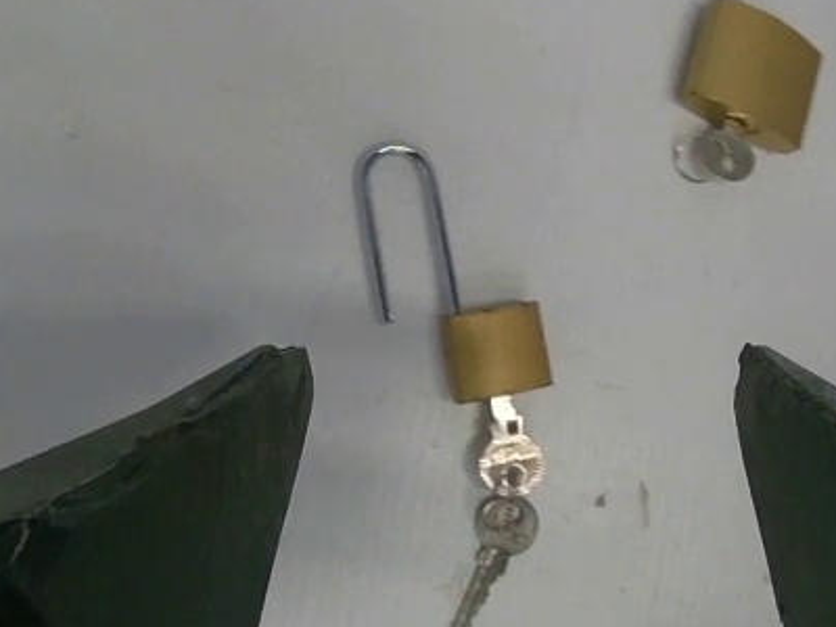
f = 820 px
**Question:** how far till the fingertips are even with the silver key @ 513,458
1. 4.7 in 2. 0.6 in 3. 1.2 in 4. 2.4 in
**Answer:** 3.

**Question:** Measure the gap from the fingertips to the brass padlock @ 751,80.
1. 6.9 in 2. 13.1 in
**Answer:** 1.

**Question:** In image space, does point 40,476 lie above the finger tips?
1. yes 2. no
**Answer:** 2.

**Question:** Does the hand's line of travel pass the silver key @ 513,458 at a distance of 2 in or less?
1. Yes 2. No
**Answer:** 2.

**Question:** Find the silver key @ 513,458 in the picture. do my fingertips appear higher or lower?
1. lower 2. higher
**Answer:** 2.

